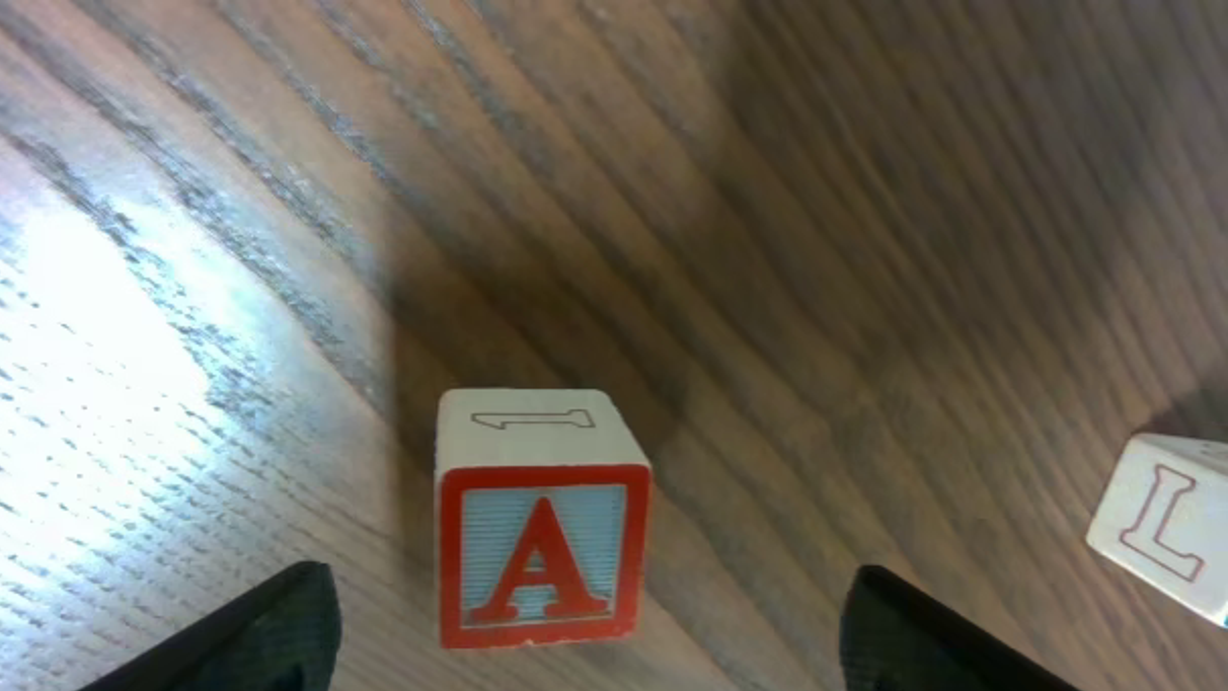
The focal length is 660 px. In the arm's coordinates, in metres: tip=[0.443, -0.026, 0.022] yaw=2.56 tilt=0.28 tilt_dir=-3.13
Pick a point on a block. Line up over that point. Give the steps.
Block: pixel (542, 463)
Spot straight below the gripper: (577, 598)
Error right in the image ~ -0.005 m
Error up in the image ~ 0.022 m
Image right, in the arm's axes = (cos(yaw), sin(yaw)) = (cos(2.56), sin(2.56)) = (-0.836, 0.549)
Image up, in the arm's axes = (-sin(yaw), cos(yaw)) = (-0.549, -0.836)
Move = error right * image right + error up * image up = -0.005 * (-0.836, 0.549) + 0.022 * (-0.549, -0.836) = (-0.008, -0.021) m
Target = tip + move = (0.443, -0.026) + (-0.008, -0.021) = (0.435, -0.047) m
Length of the move = sqrt((-0.008)**2 + (-0.021)**2) = 0.022 m
Lined up before moving (within 0.02 m)? 0.022 >= 0.02, so no
